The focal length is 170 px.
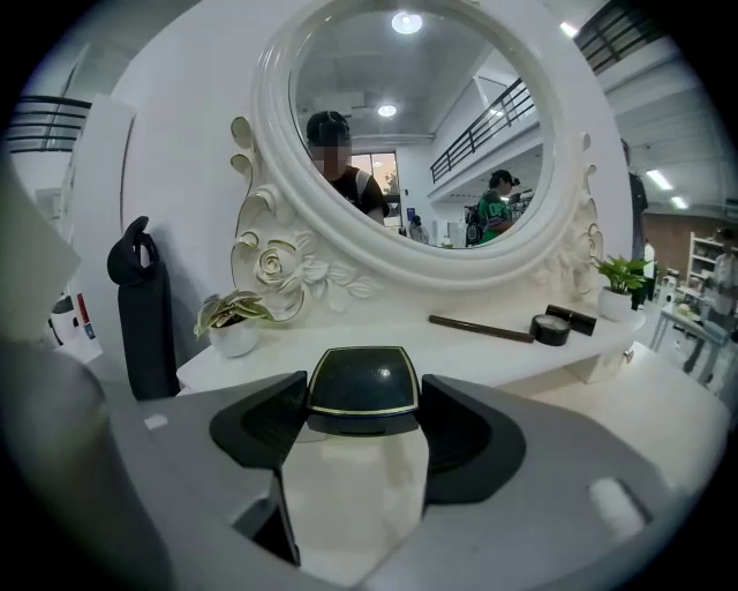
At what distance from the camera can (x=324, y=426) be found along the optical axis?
8.8 cm

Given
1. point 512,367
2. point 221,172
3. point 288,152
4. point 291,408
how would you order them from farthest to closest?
point 221,172 → point 288,152 → point 512,367 → point 291,408

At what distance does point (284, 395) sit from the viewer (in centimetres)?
7.8

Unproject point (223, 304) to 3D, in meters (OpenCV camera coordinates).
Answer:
(-0.159, 0.014, 0.162)

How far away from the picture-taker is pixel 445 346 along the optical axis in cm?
17.5

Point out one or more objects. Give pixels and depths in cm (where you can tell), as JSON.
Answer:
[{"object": "ornate white oval mirror", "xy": [422, 128]}, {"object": "small round black pot", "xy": [551, 330]}, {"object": "short black tube", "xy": [572, 319]}, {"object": "thin dark pencil", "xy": [480, 328], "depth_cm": 19.0}, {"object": "shelf", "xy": [346, 343]}]

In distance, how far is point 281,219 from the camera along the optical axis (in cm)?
20.1

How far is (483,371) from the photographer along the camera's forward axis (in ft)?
0.426

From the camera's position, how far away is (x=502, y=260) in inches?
7.42

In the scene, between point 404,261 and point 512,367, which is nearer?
point 512,367

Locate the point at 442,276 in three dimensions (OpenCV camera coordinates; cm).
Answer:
(9.2, -1.9, 20.1)

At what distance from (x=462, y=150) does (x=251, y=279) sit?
5.184 metres

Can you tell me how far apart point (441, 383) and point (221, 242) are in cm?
43.5

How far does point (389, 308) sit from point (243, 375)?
18.9 centimetres

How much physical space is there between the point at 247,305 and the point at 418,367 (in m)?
0.193

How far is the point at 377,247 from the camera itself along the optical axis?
0.638 ft

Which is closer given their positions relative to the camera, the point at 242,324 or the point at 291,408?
the point at 291,408

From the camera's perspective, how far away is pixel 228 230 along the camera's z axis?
29.0cm
